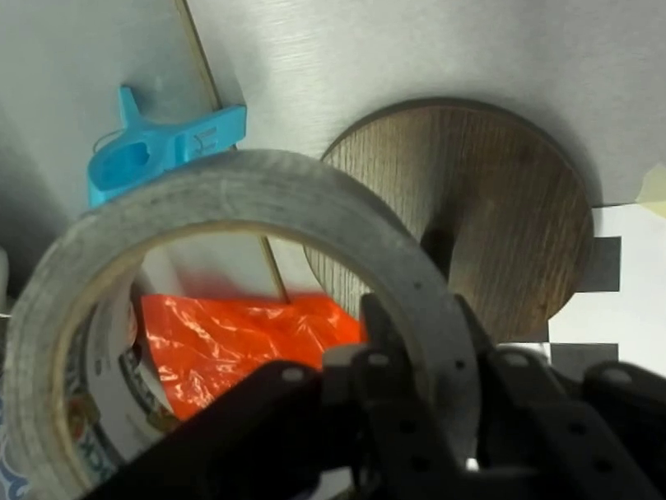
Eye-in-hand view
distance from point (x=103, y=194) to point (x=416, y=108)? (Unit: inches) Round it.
7 inches
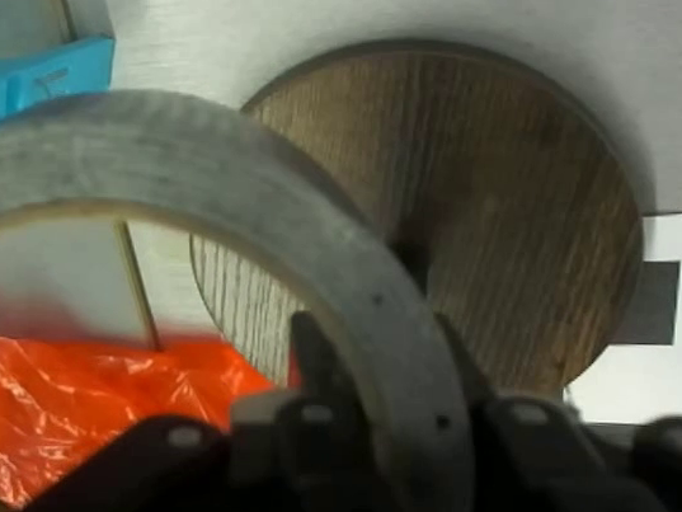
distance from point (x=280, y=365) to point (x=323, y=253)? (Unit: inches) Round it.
11 inches
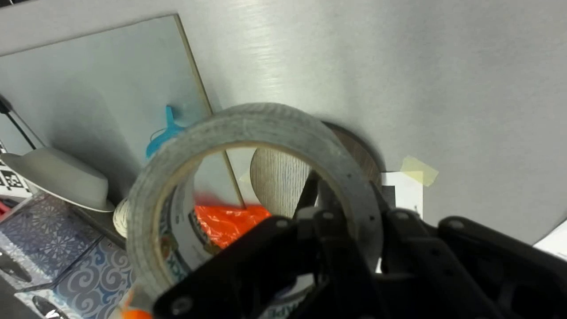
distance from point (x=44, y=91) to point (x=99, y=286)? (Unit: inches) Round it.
13 inches
